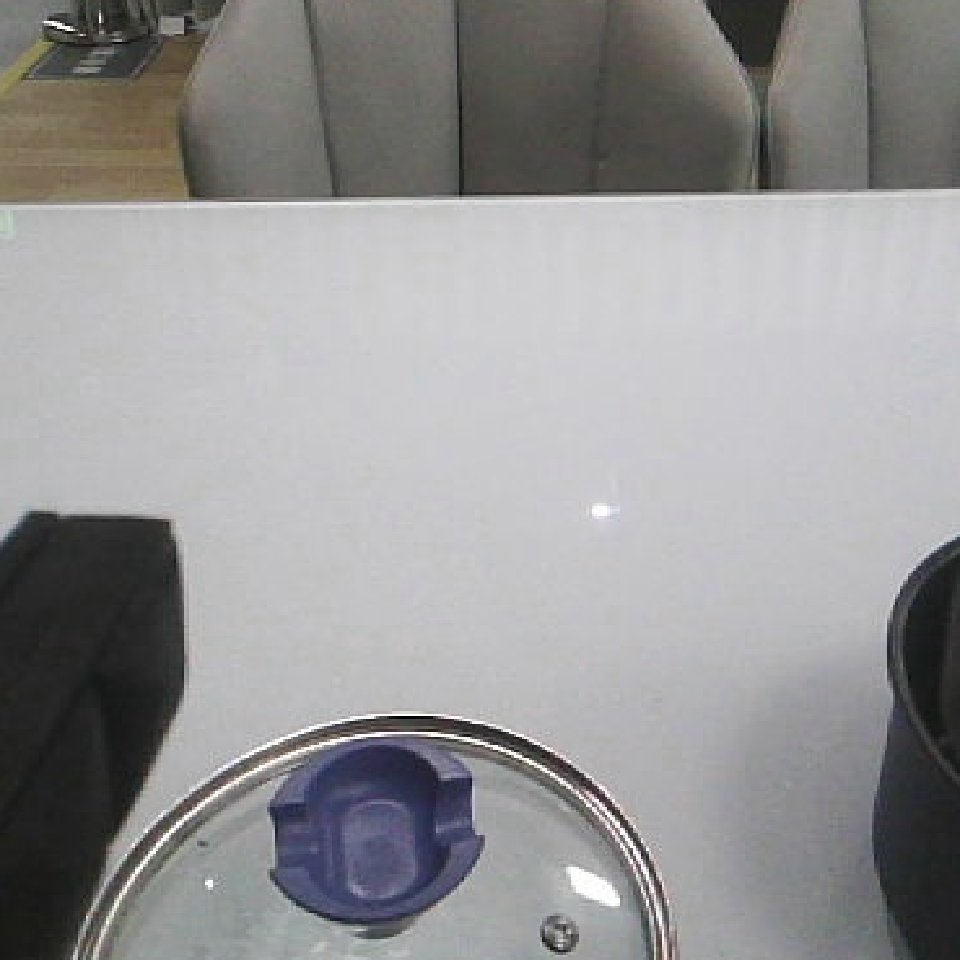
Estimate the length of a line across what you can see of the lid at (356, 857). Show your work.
Actual size ≈ 16.5 cm
Edges: (123, 857), (649, 857)
Size in pixels = 649 − 123 = 526 px
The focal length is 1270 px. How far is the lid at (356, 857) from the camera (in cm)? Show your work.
Distance from the camera = focal length × actual size / size in pixels = 1270 × 16.5 / 526 = 39.8 cm
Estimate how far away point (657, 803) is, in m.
0.427
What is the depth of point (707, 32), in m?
1.106
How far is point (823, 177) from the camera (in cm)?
112.9
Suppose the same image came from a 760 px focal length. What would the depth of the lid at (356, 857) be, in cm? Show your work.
Distance from the camera = focal length × actual size / size in pixels = 760 × 16.5 / 526 = 23.8 cm
